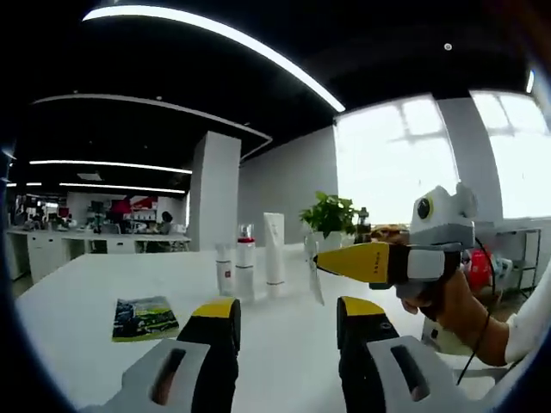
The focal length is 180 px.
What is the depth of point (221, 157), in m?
2.887
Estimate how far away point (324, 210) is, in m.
1.014
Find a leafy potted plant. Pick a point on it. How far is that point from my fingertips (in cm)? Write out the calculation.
Where the fingertips would meet: pixel (280, 287), depth ~ 12.4 cm
Leafy potted plant: pixel (330, 217), depth ~ 98.4 cm
Ahead = object depth - fingertip depth = 98.4 - 12.4 = 86.0 cm
Right of the fingertips ~ 25.4 cm
Down from the fingertips ~ -5.0 cm
Total distance = sqrt(ahead**2 + right**2 + down**2) = sqrt(86.0**2 + 25.4**2 + (-5.0)**2) = 89.8 cm
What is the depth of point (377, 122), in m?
2.083
